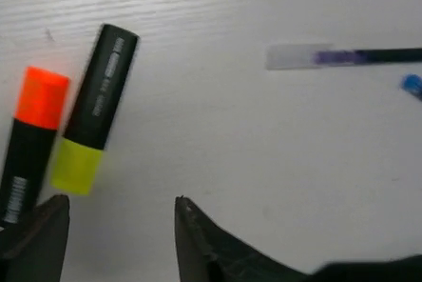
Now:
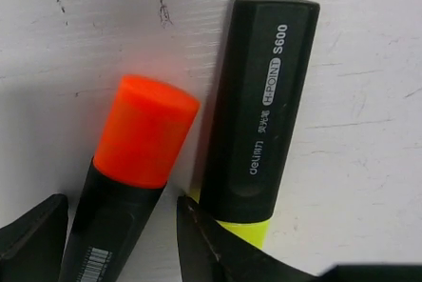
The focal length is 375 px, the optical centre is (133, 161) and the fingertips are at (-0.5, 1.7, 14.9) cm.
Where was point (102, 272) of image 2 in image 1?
[22, 198]
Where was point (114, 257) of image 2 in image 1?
[29, 184]
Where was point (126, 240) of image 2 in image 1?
[36, 168]
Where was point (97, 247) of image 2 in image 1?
[17, 175]
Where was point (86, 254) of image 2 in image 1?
[11, 183]
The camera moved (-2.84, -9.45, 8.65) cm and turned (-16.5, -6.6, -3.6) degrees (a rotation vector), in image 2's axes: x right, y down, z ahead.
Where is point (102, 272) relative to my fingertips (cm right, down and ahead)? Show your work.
Same point in image 1: (22, 198)
Lens distortion: small
With the camera's turn undone = (22, 198) rotated by (16.5, 6.6, 3.6) degrees = (68, 84)
Shift in y = 84 − 272 = -188 px
Pixels from centre = 84 − 161 = -77 px
Depth = (focal length × move down − pixels from centre × move ahead) / shift = (375 × (-9.45) − (-77) × 8.65) / (-188) = (-3543.75 − (-666.05)) / (-188) = -2877.7 / (-188) = 15.3 cm
Right of the camera = (x − centre x) × depth / focal length = (102 − 133) × 15.3 / 375 = -1.3 cm
Down from the camera = (y − centre y) × depth / focal length = (272 − 161) × 15.3 / 375 = 4.5 cm
From the fingertips = (right, down, depth) − fingertips = (-1.3, 4.5, 15.3) − (-0.5, 1.7, 14.9) = (-0.8, 2.8, 0.4) cm
Between the fingers? no
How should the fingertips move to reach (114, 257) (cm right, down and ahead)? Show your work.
Same point in image 1: (29, 184)
Lens distortion: small
With the camera's turn undone = (29, 184) rotated by (16.5, 6.6, 3.6) degrees = (75, 70)
Shift in y = 70 − 257 = -187 px
Pixels from centre = 70 − 161 = -91 px
Depth = (focal length × move down − pixels from centre × move ahead) / shift = (375 × (-9.45) − (-91) × 8.65) / (-187) = (-3543.75 − (-787.15)) / (-187) = -2756.6 / (-187) = 14.7 cm
Right of the camera = (x − centre x) × depth / focal length = (114 − 133) × 14.7 / 375 = -0.7 cm
Down from the camera = (y − centre y) × depth / focal length = (257 − 161) × 14.7 / 375 = 3.8 cm
From the fingertips = (right, down, depth) − fingertips = (-0.7, 3.8, 14.7) − (-0.5, 1.7, 14.9) = (-0.2, 2.1, -0.2) cm
Between the fingers? maybe
